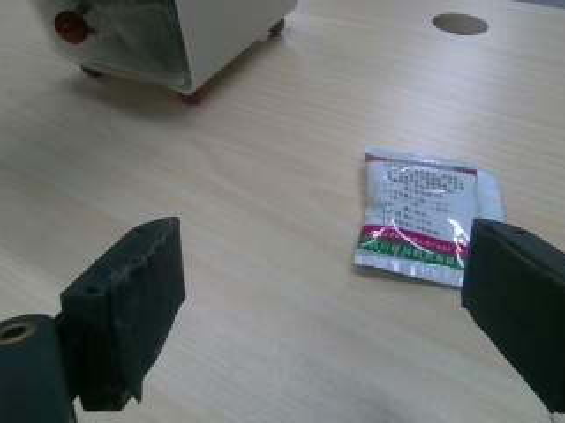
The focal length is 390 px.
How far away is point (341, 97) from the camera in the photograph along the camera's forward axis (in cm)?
26.7

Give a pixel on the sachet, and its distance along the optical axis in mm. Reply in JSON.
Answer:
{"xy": [421, 215], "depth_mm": 185}

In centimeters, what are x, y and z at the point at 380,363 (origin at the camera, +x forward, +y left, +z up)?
(14.7, -3.8, -5.9)

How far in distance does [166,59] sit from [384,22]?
0.218 m

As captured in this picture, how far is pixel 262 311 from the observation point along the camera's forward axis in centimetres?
16.3

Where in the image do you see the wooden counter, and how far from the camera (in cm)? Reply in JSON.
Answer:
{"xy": [89, 192], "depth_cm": 21.0}

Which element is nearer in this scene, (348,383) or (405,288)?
(348,383)

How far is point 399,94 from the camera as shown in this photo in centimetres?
26.9

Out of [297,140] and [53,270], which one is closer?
[53,270]

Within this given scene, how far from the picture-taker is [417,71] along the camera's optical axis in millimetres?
290

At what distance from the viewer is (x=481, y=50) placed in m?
0.311

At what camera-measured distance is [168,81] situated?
239 mm

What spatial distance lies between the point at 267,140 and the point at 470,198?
4.70 inches

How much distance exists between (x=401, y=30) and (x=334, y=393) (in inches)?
12.32

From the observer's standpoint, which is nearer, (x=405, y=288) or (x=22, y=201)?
(x=405, y=288)

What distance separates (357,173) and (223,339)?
11.6 centimetres

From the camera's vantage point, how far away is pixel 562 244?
183 mm

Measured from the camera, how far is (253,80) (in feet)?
0.931

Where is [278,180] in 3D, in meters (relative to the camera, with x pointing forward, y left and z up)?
(0.214, 0.002, 0.017)
